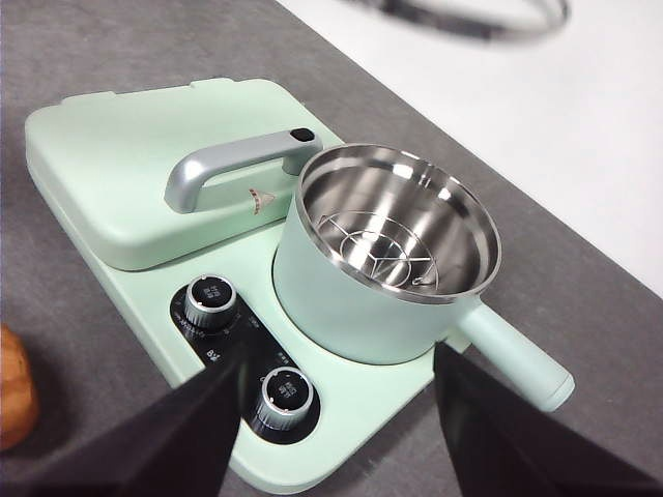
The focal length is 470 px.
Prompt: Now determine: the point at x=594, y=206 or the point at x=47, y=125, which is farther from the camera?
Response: Comparing the point at x=47, y=125 and the point at x=594, y=206, the more distant object is the point at x=594, y=206.

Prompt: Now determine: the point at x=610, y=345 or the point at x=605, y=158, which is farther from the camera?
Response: Comparing the point at x=605, y=158 and the point at x=610, y=345, the more distant object is the point at x=605, y=158.

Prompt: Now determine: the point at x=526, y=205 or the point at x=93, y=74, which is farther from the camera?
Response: Comparing the point at x=93, y=74 and the point at x=526, y=205, the more distant object is the point at x=526, y=205.

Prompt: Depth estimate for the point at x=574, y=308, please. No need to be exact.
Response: The point at x=574, y=308 has a depth from the camera of 549 millimeters.

